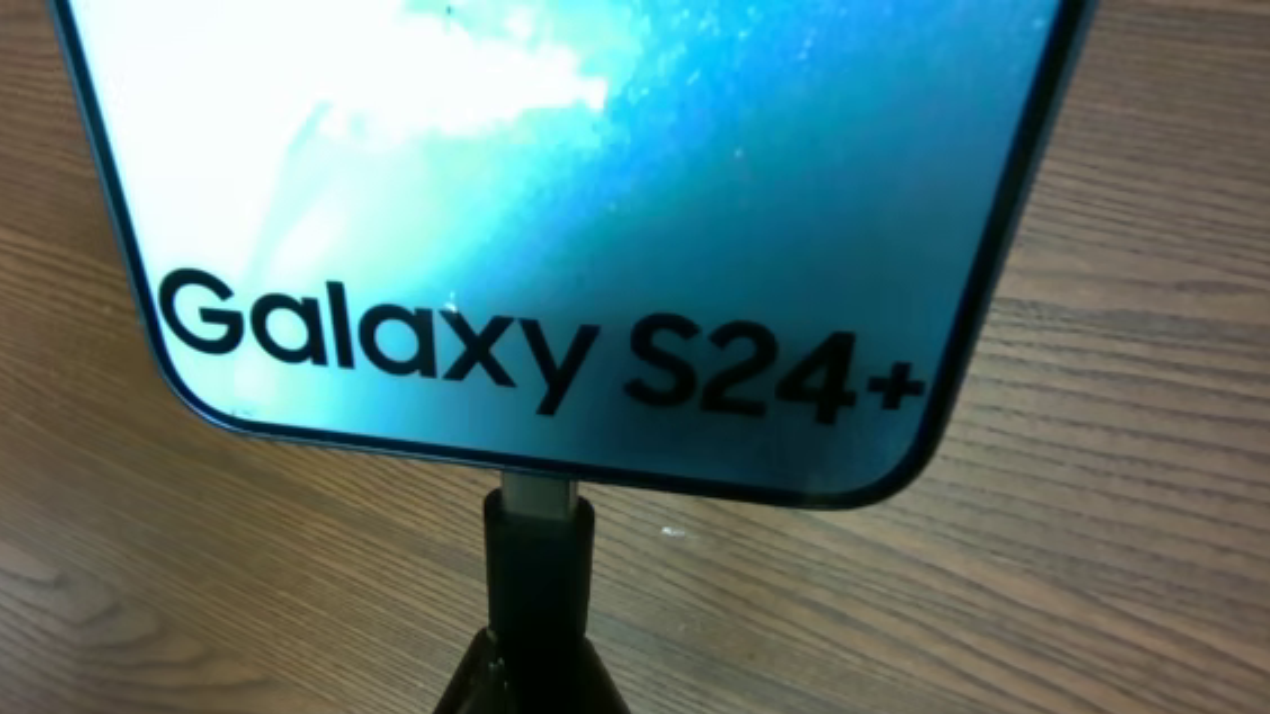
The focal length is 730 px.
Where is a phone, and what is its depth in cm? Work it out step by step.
Position in the image: (575, 237)
Endpoints: (124, 253), (1005, 253)
Apparent size = 1005 − 124 = 881 px
Physical size ≈ 7.2 cm
Distance from the camera = focal length × physical size ÷ apparent size = 730 × 7.2 ÷ 881 = 6.0 cm
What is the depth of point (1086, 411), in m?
0.265
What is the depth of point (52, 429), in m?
0.390
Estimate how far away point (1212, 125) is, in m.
0.262
